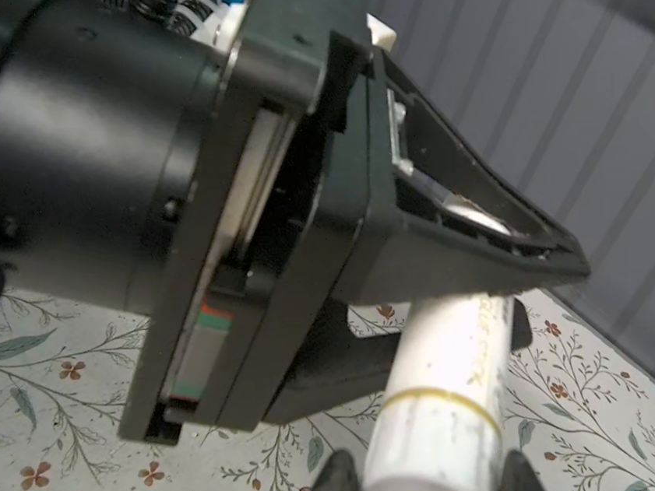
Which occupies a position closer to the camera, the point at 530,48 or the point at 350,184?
the point at 350,184

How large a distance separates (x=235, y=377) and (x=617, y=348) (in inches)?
20.72

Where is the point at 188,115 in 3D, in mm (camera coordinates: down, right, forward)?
(-22, -24, 99)

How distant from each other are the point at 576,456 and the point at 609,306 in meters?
0.20

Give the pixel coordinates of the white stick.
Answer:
(442,372)

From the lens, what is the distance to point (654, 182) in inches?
18.66

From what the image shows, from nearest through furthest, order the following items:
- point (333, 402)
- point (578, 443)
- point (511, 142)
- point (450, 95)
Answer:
point (333, 402)
point (578, 443)
point (511, 142)
point (450, 95)

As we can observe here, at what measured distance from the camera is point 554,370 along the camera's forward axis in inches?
18.43

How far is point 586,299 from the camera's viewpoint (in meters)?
0.56

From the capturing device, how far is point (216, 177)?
83 mm

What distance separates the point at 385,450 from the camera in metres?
0.10

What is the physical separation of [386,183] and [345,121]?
17 mm

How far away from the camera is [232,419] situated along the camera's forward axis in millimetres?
126

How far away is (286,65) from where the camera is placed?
0.07 metres

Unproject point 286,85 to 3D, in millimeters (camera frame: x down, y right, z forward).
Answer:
(-21, -5, 74)

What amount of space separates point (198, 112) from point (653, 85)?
50.2 cm

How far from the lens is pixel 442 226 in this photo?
9.8 centimetres

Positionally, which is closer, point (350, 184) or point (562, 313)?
point (350, 184)
